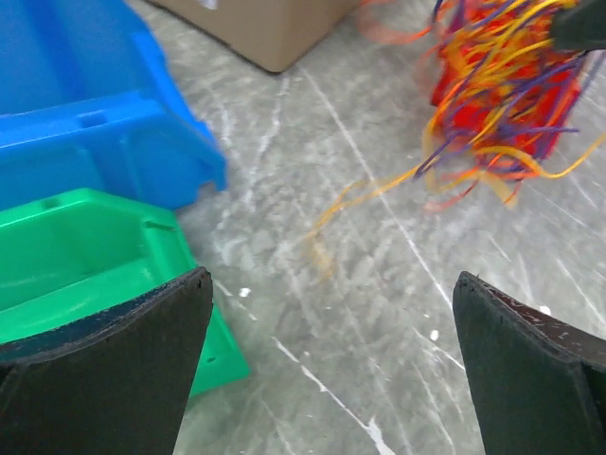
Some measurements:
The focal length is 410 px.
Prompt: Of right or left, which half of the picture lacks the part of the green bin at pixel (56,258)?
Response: right

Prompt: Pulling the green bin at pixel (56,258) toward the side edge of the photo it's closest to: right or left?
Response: left

